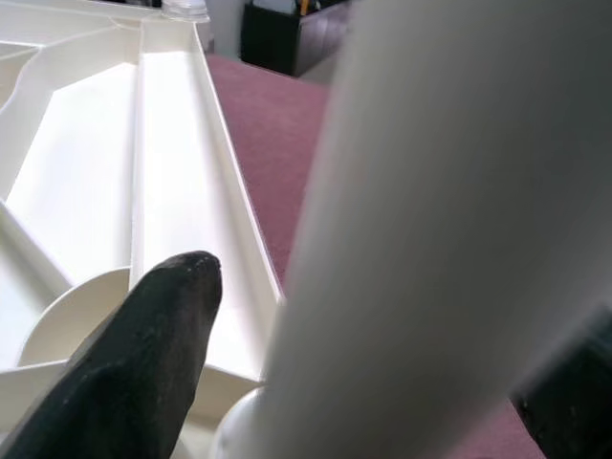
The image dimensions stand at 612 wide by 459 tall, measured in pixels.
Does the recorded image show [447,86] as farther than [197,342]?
No

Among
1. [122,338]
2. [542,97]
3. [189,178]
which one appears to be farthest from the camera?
[189,178]

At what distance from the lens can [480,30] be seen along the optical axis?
0.132 ft

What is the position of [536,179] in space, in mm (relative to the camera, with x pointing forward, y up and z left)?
(44, 5, -26)

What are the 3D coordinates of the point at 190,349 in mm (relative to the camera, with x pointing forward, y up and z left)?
(76, -25, 24)

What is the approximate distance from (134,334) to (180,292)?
0.014m

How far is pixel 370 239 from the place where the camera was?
51 mm

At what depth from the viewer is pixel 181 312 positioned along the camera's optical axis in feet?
0.236

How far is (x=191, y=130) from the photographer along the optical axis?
32.1cm

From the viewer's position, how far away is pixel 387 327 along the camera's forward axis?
51 mm

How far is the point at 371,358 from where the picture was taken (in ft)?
0.177

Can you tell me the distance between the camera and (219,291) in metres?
0.096

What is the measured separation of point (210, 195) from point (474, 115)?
0.234 meters

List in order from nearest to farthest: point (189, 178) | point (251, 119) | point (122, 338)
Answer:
point (122, 338) < point (189, 178) < point (251, 119)

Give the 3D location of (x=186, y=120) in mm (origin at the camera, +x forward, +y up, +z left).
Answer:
(332, 89, 106)

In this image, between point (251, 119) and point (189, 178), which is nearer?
point (189, 178)

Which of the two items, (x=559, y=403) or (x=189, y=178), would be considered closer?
(x=559, y=403)

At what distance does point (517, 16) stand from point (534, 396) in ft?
0.218

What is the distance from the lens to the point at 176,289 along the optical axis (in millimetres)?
74

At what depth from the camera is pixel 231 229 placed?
0.757 ft

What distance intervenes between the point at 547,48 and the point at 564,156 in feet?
0.038

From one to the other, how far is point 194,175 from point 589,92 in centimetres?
26.3
